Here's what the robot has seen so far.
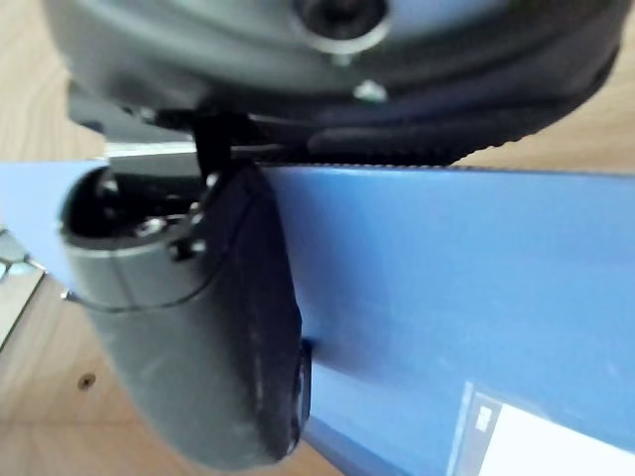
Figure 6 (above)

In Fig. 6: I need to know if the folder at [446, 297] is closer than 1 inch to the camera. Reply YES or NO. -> NO.
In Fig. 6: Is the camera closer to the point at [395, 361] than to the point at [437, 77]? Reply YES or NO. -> NO.
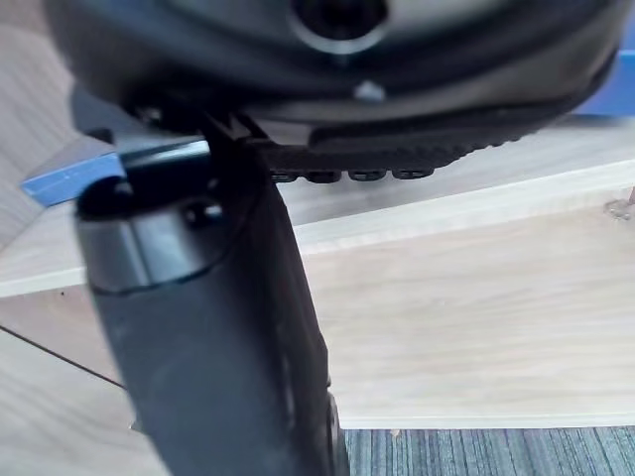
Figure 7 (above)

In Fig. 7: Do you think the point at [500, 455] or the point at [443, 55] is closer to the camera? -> The point at [443, 55].
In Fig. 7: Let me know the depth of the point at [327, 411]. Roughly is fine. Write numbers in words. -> Three inches.
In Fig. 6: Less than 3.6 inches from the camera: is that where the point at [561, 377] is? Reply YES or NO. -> YES.
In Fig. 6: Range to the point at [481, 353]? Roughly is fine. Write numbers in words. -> Three inches.
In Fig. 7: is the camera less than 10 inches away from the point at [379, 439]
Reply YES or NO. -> NO.
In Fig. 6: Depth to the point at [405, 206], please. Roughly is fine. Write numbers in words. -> Two inches.
